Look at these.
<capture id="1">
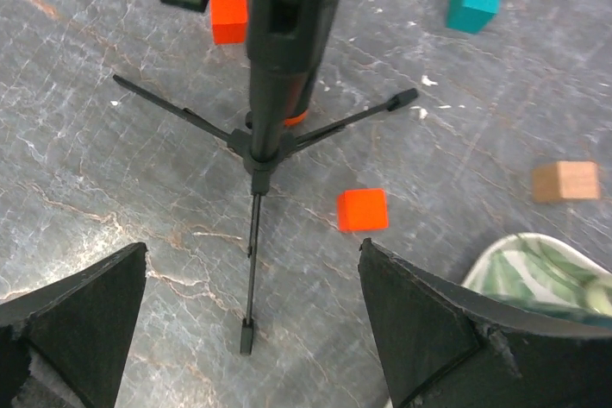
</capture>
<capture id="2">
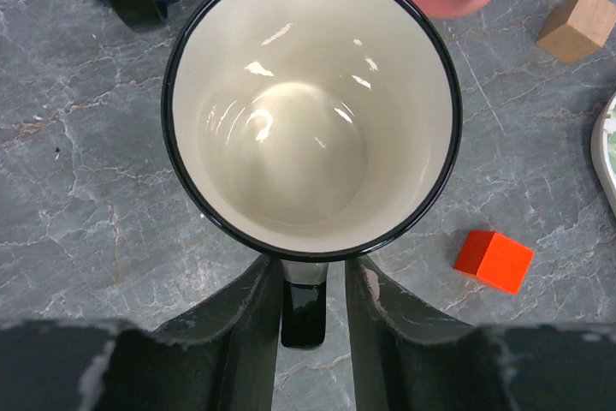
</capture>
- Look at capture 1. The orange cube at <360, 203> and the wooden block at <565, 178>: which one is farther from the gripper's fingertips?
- the wooden block
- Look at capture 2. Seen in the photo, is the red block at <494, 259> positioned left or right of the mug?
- right
